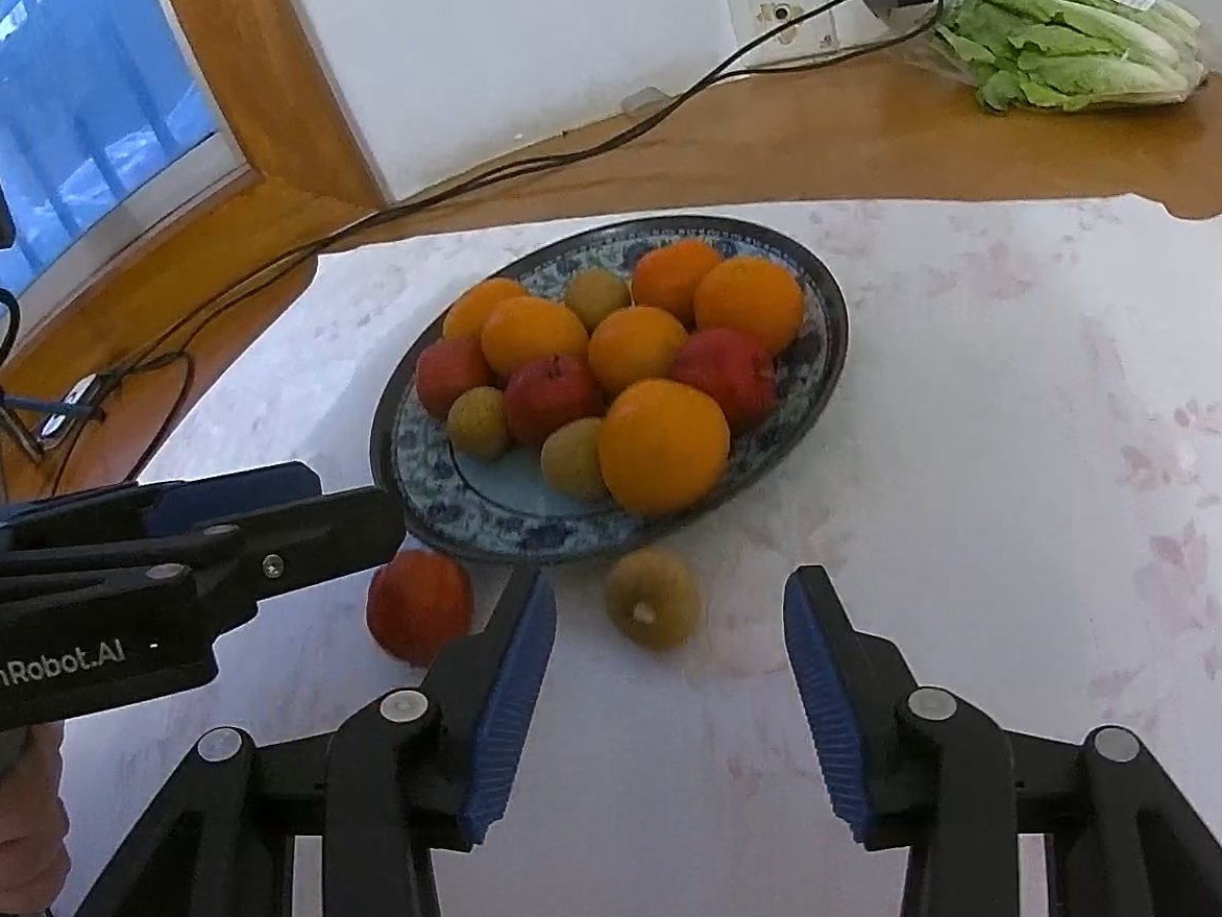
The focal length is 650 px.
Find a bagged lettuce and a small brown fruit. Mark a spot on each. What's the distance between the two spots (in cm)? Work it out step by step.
Bagged lettuce: pixel (1074, 47), depth ≈ 31.4 cm
Small brown fruit: pixel (654, 600), depth ≈ 14.8 cm
Offset in the image plane ≈ 39.5 cm
Depth offset = 31.4 − 14.8 = 16.6 cm
Straight-line distance = √(offset in the image plane² + depth offset²) = √(39.5² + 16.6²) = 42.8 cm
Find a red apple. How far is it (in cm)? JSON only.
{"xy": [419, 605], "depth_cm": 15.5}
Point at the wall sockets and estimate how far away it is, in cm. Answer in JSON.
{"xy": [844, 27], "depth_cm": 47.9}
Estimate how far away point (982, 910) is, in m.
0.043
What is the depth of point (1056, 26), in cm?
32.5
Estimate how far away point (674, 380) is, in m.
0.186
